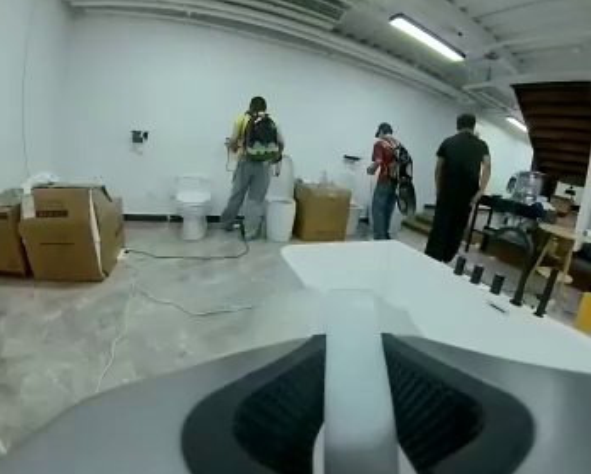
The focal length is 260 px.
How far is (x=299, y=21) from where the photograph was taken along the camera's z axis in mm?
2380

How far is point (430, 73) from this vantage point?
129.12 inches

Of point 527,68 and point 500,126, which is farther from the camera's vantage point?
point 500,126

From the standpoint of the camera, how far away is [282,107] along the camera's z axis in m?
3.089

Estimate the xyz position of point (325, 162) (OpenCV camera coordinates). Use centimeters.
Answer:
(40.2, -105.9, 350.5)

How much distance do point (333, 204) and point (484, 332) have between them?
2.252 meters

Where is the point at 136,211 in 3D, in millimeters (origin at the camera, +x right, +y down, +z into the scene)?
(-1964, -280, 3014)

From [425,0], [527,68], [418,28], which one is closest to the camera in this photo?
[425,0]

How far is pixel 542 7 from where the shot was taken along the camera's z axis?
1102 mm

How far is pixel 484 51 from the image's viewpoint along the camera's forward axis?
208.3cm

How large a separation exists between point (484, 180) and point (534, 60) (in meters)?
2.290

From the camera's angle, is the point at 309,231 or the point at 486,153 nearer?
the point at 486,153

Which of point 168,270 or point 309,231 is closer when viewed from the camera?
point 168,270

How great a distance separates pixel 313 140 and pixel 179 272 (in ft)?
7.813

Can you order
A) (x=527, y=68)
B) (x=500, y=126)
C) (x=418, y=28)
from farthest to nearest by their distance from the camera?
(x=500, y=126)
(x=527, y=68)
(x=418, y=28)

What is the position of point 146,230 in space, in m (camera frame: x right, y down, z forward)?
(-1.674, -0.054, 2.789)

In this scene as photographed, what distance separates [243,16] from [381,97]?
224.7 centimetres

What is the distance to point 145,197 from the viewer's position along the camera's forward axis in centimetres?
299.6

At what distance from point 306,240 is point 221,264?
3.515 ft

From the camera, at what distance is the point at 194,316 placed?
151.4cm

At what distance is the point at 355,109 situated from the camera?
3.358 m

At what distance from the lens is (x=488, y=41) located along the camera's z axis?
190.7 cm

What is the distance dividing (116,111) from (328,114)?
2655mm
